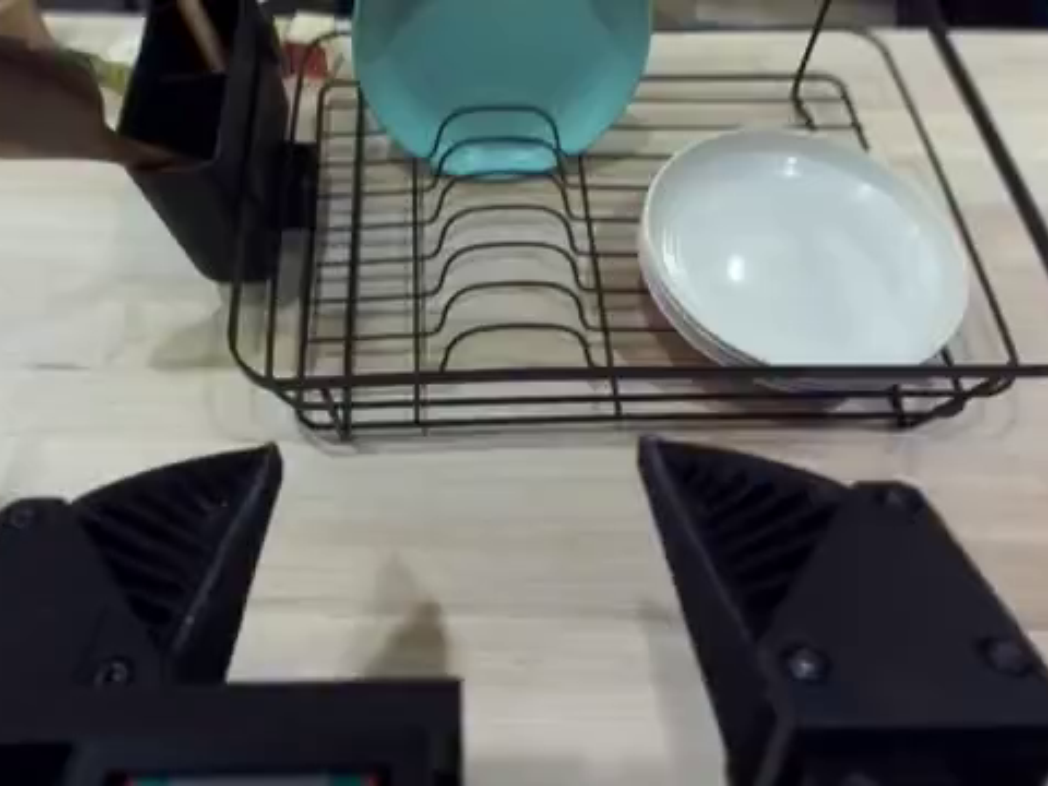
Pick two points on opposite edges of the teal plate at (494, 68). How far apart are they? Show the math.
Physical span ≈ 17.0 cm
Opposite edges: (361, 89), (636, 89)
Span in the image = 636 - 361 = 275 px
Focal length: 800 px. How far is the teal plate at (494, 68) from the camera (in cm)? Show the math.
Depth = focal length · physical span / span in the image = 800 · 17.0 / 275 = 49.5 cm
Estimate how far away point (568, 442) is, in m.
0.44
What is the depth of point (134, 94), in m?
0.40
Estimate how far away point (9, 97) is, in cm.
27.8
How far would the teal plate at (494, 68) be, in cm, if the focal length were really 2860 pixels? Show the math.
Depth = focal length · physical span / span in the image = 2860 · 17.0 / 275 = 176.8 cm
